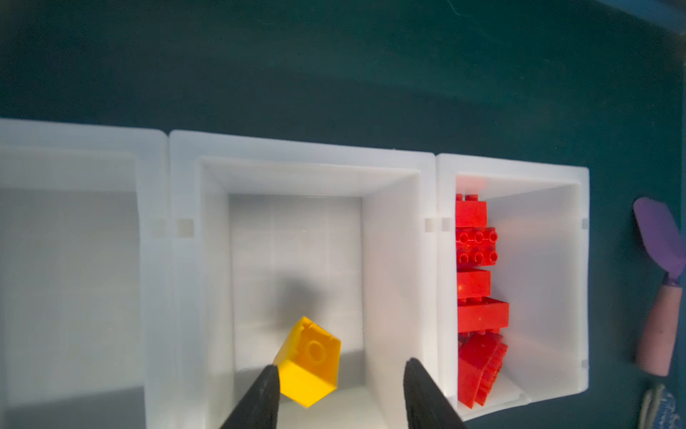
If you traced a finger across the picture starting from its left side, would it hit the red bricks seen at (479, 294) after the yellow cube seen at (310, 362)? Format: JSON
Answer: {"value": "yes"}
Would a robot that believes the red bricks seen at (479, 294) is further right than the yellow cube seen at (310, 362) in this view be mistaken? Format: JSON
Answer: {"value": "no"}
Applying a synthetic depth-of-field filter focused right near the lens, which would lose less detail, the yellow cube seen at (310, 362) or the red bricks seen at (479, 294)? Format: JSON
Answer: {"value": "the yellow cube"}
